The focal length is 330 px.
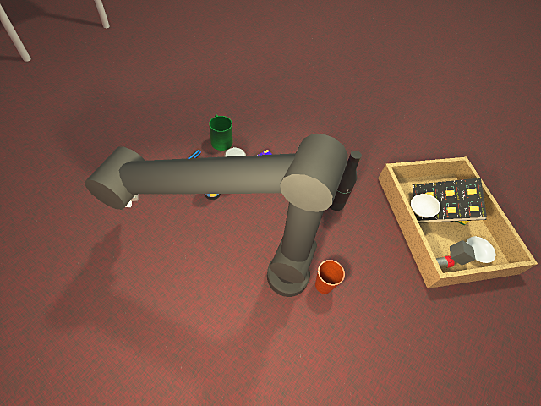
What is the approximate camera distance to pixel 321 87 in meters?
1.42

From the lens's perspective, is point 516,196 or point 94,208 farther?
point 516,196

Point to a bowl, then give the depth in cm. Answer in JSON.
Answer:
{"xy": [482, 249], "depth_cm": 101.3}

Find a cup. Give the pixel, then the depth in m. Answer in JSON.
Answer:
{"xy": [330, 276], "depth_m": 0.909}

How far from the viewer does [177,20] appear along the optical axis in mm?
1632

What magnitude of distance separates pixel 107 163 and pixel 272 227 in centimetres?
50.7

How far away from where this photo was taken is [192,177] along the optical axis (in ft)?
1.94

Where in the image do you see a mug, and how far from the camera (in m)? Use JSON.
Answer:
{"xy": [221, 137], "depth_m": 1.117}

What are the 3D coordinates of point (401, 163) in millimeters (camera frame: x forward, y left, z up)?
(1098, -436, 130)

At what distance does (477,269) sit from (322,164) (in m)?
0.66

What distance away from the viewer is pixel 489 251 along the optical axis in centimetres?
100.3

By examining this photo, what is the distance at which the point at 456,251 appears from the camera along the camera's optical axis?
3.093 feet

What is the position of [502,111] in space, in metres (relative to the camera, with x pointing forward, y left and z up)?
(1.423, -0.997, 0.394)

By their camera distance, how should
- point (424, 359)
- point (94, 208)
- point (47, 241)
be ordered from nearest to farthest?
point (424, 359)
point (47, 241)
point (94, 208)

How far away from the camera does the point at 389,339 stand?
84.8cm

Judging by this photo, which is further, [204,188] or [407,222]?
[407,222]

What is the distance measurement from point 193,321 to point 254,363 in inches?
7.09

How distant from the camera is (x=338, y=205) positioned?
103.5cm

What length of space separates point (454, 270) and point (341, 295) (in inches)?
14.06

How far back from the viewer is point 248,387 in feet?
2.50
